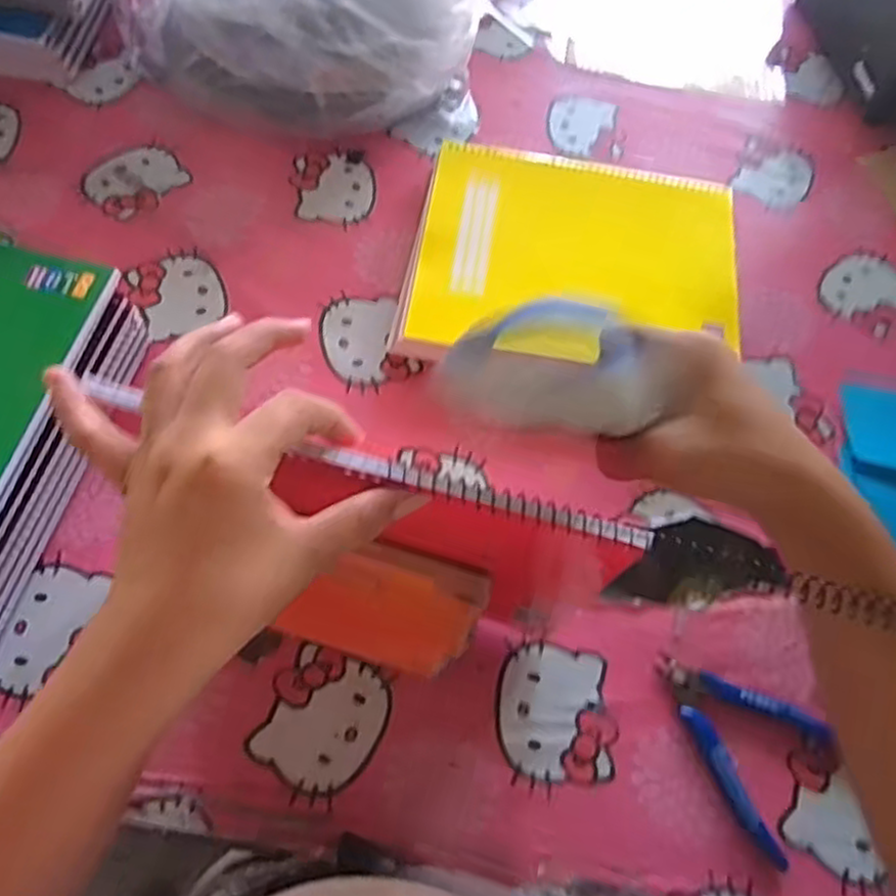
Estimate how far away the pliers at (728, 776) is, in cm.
44.3
